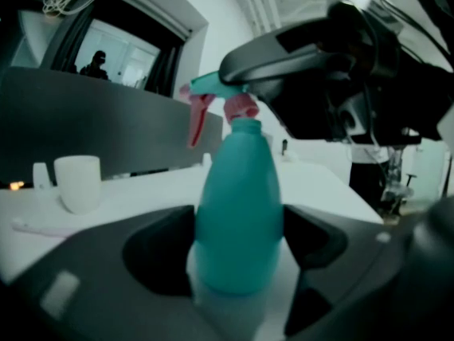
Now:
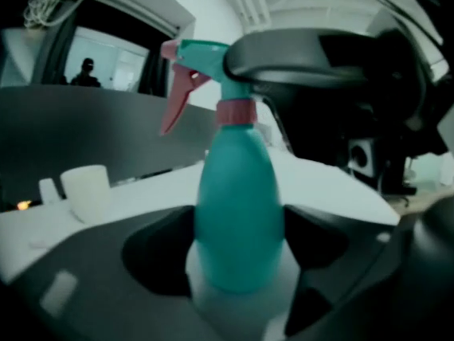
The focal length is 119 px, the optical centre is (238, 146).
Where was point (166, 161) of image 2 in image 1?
[165, 160]
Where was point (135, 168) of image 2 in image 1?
[133, 164]
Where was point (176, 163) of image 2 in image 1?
[173, 163]
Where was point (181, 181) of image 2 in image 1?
[176, 182]
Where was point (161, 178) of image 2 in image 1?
[157, 176]
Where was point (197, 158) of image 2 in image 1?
[195, 160]
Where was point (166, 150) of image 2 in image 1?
[165, 150]
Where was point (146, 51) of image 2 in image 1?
[157, 50]
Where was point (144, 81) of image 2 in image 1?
[152, 79]
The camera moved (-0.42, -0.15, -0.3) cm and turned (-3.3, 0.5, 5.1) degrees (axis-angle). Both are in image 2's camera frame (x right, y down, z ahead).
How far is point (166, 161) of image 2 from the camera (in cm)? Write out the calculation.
In image 1: (165, 160)
Lens distortion: too large to triangulate
Estimated depth ≈ 36.2 cm
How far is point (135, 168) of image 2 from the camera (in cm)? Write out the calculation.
In image 1: (133, 164)
Lens distortion: too large to triangulate
Estimated depth ≈ 27.3 cm
